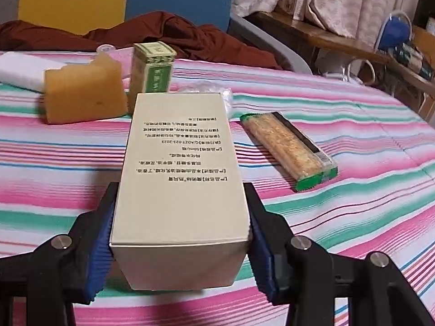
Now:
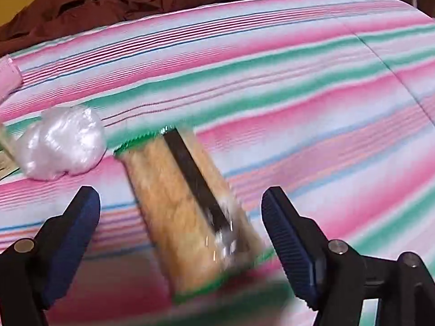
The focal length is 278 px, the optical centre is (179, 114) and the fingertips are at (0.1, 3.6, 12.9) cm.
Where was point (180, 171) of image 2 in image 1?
[287, 127]
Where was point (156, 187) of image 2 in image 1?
[274, 132]
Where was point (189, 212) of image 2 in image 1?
[297, 143]
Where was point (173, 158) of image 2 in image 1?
[280, 122]
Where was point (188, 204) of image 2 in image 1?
[296, 140]
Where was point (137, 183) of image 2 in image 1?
[260, 131]
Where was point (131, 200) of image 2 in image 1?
[251, 144]
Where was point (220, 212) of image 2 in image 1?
[312, 146]
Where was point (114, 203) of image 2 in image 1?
[242, 142]
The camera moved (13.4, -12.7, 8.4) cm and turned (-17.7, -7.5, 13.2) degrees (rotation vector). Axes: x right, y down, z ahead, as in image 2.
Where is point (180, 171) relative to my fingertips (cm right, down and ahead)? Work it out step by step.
Same point in image 1: (287, 127)
Lens distortion: small
Corrected for the turn = (287, 127) rotated by (17.7, 7.5, -13.2) degrees = (328, 5)
Disparity in y = 5 - 171 = -166 px
Pixels from centre = 5 - 114 = -109 px
Depth = (focal length * move down - pixels from centre * move ahead) / disparity = (278 * (-12.7) - (-109) * 8.4) / (-166) = (-3530.6 - (-915.6)) / (-166) = -2615 / (-166) = 15.8 cm
Right of the camera = (x - centre x) * depth / focal length = (180 - 179) * 15.8 / 278 = 0.1 cm
Down from the camera = (y - centre y) * depth / focal length = (171 - 114) * 15.8 / 278 = 3.2 cm
From the fingertips = (right, down, depth) - fingertips = (0.1, 3.2, 15.8) - (0.1, 3.6, 12.9) = (0.0, -0.4, 2.9) cm
Would the fingertips close on that exact spot? no
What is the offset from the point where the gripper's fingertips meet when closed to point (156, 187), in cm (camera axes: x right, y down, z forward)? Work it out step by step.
Same point in image 1: (274, 132)
Lens distortion: small
Corrected for the turn = (274, 132) rotated by (17.7, 7.5, -13.2) degrees = (313, 14)
Disparity in y = 14 - 187 = -173 px
Pixels from centre = 14 - 114 = -100 px
Depth = (focal length * move down - pixels from centre * move ahead) / disparity = (278 * (-12.7) - (-100) * 8.4) / (-173) = (-3530.6 - (-840)) / (-173) = -2690.6 / (-173) = 15.6 cm
Right of the camera = (x - centre x) * depth / focal length = (156 - 179) * 15.6 / 278 = -1.3 cm
Down from the camera = (y - centre y) * depth / focal length = (187 - 114) * 15.6 / 278 = 4.1 cm
From the fingertips = (right, down, depth) - fingertips = (-1.3, 4.1, 15.6) - (0.1, 3.6, 12.9) = (-1.4, 0.5, 2.7) cm
Would the fingertips close on that exact spot? no
